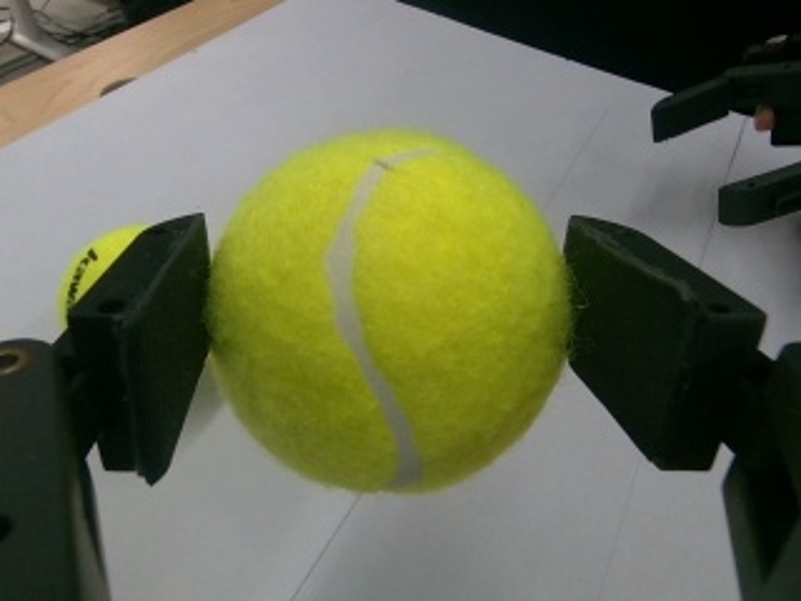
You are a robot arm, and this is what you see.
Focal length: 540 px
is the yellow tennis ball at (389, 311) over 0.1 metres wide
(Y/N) N
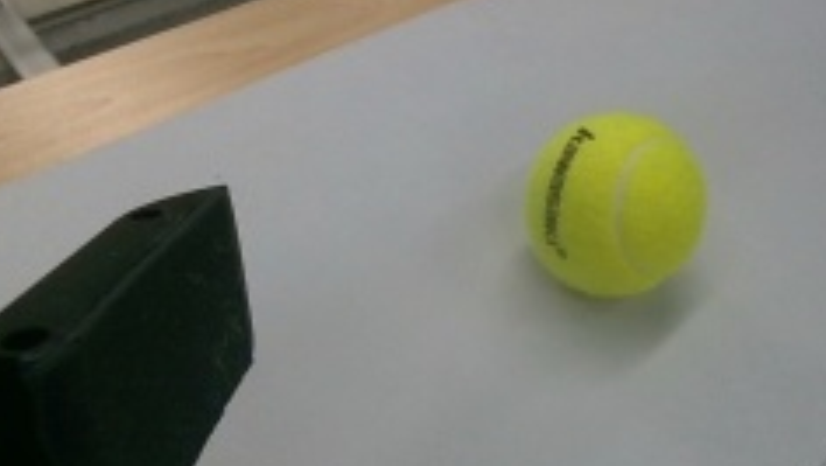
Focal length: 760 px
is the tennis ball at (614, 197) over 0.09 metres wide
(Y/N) N
